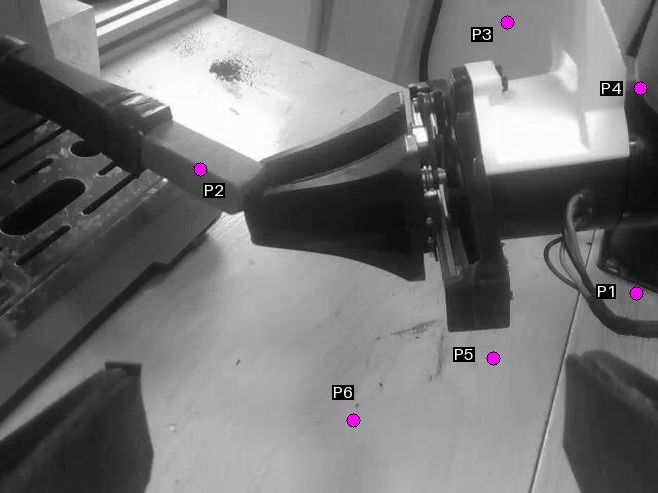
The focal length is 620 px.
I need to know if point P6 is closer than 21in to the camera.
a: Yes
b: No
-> a
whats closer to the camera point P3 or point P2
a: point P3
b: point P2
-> b
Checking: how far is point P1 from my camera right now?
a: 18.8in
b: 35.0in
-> a
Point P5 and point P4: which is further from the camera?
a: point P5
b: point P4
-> a
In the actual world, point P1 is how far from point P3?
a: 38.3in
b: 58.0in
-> a
